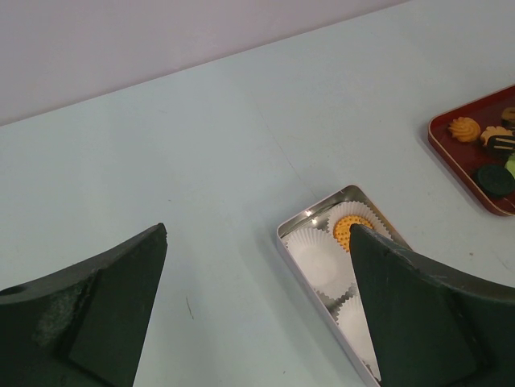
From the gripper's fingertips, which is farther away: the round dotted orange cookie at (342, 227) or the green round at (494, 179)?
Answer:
green round
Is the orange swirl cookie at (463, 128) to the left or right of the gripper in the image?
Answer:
right
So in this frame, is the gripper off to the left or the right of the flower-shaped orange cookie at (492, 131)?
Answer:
left
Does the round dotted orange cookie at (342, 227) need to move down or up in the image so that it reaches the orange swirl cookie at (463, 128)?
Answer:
up
